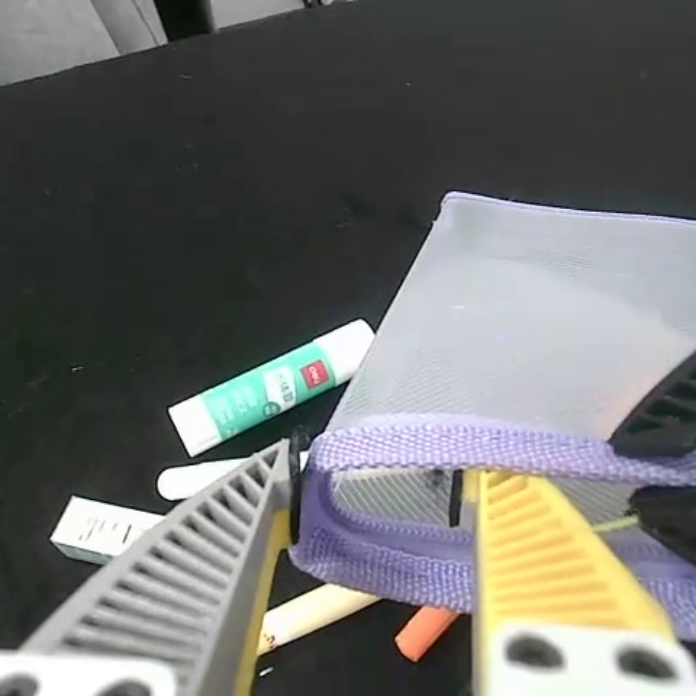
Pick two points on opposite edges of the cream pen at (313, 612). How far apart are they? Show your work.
True span ≈ 1.2 cm
Opposite edges: (305, 595), (321, 629)
Apparent span = √((321 − 305)² + (629 − 595)²) = 38 px
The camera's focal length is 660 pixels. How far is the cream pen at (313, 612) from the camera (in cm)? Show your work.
Distance from the camera = focal length × true span ÷ apparent span = 660 × 1.2 ÷ 38 = 20.8 cm
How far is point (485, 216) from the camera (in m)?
0.32
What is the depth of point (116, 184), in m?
0.37
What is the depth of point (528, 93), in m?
0.40
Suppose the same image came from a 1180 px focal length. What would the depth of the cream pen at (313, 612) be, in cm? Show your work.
Distance from the camera = focal length × true span ÷ apparent span = 1180 × 1.2 ÷ 38 = 37.3 cm
